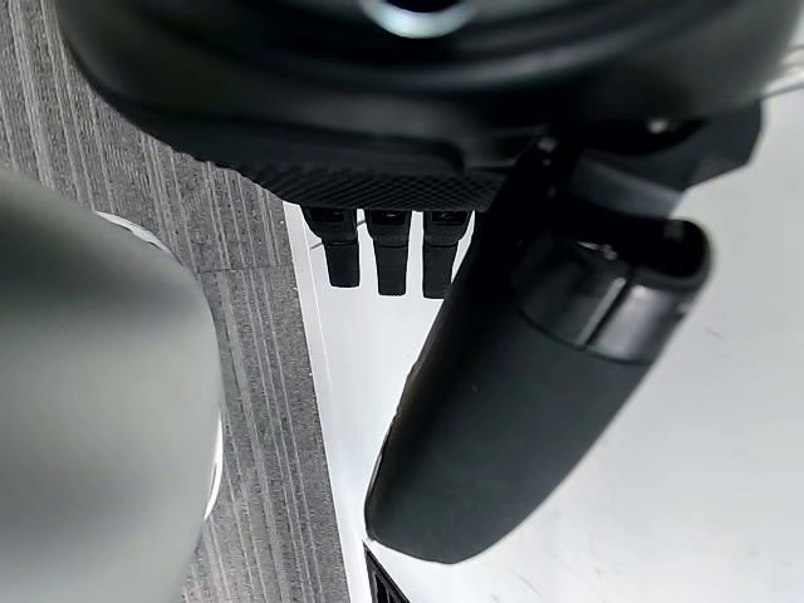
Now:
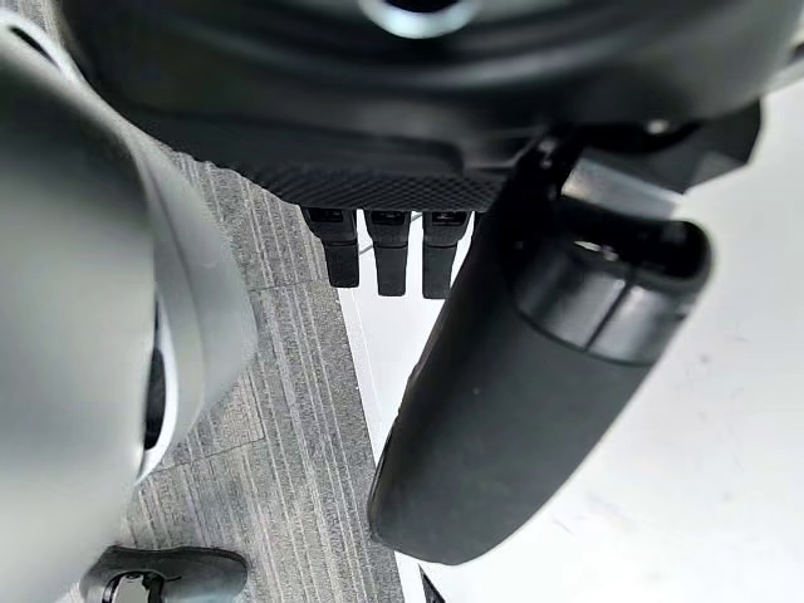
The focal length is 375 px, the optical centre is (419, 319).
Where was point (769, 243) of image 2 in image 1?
hidden
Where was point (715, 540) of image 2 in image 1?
[600, 486]
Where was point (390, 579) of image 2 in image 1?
[333, 560]
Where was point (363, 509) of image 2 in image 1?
[311, 492]
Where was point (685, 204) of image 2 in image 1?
hidden
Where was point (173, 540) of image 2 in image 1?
hidden
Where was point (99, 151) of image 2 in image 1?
moved
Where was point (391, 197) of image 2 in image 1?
on the gripper
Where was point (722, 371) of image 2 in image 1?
hidden
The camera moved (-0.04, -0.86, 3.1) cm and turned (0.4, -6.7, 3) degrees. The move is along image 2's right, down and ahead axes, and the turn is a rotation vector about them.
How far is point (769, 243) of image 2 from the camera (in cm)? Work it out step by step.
Same point in image 1: hidden, so can't triangulate
Depth by eye ≈ 12.3 cm
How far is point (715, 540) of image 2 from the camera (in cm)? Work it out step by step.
Same point in image 1: (600, 486)
Lens distortion: small
With the camera's turn undone = (600, 486) rotated by (-0.4, 6.7, -3) degrees = (668, 489)
Parallax in y = 489 - 540 = -51 px
Pixels from centre = 489 - 319 = 170 px
Depth = (focal length * move down - pixels from centre * move ahead) / parallax = (375 * (-0.86) - 170 * 3.1) / (-51) = (-322.5 - 527) / (-51) = -849.5 / (-51) = 16.7 cm
